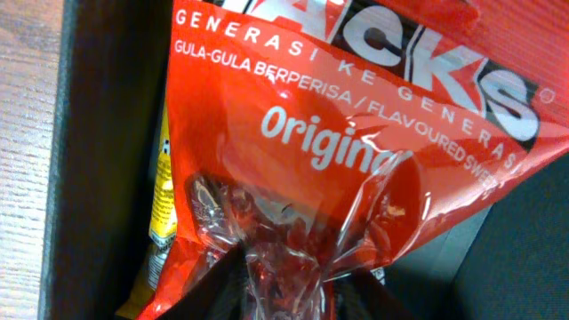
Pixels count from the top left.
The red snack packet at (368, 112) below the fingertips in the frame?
No.
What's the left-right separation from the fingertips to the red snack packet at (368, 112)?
0.019 metres to the right.
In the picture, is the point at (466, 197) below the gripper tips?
No.
